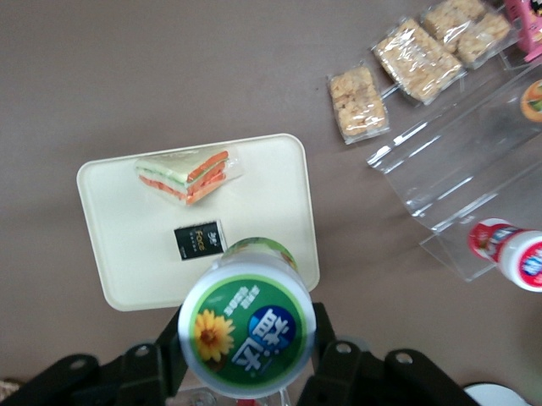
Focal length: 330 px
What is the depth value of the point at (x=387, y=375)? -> around 4 in
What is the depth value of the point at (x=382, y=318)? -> around 22 in
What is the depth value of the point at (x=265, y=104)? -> around 20 in
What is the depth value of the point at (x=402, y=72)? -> around 18 in
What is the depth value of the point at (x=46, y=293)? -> around 23 in
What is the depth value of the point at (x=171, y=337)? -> around 5 in
